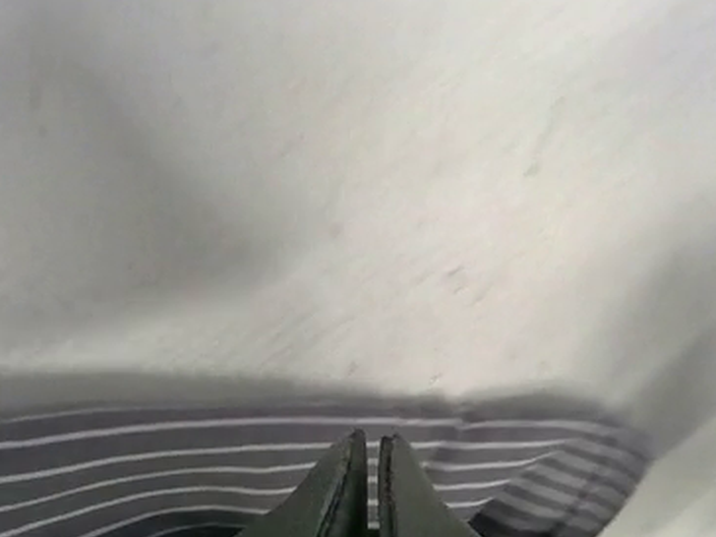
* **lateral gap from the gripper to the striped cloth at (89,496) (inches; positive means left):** 2.7
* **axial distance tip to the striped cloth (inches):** 0.2
